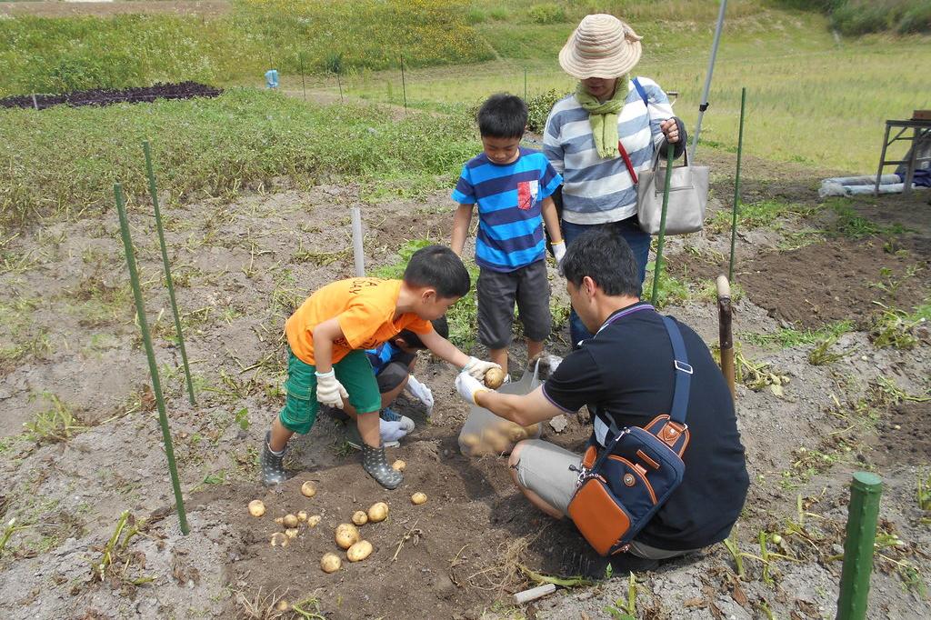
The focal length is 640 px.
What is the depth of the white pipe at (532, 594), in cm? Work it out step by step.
Endpoints: (513, 600), (556, 587)
Actual size ~ 16.0 cm
Apparent size = sqrt((556 - 513)**2 + (600 - 587)**2) = 45 px
Distance = focal length * actual size / apparent size = 640 * 16.0 / 45 = 227.6 cm
